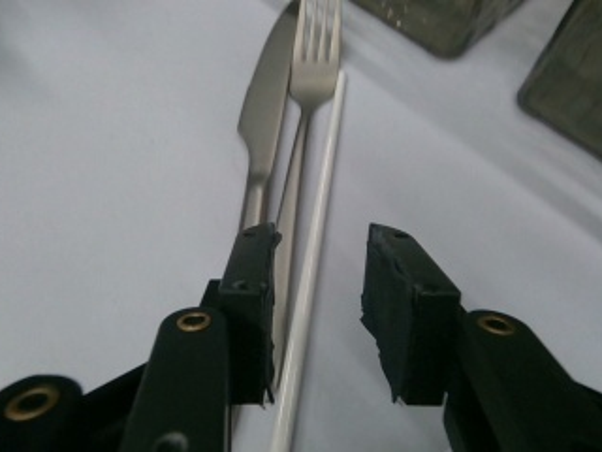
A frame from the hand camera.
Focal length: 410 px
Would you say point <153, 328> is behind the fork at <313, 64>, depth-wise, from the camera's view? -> no
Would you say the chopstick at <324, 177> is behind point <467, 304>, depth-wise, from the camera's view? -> yes
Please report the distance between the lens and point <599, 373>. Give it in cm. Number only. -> 14.5
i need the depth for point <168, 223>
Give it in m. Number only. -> 0.178
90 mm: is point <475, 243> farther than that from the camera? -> yes
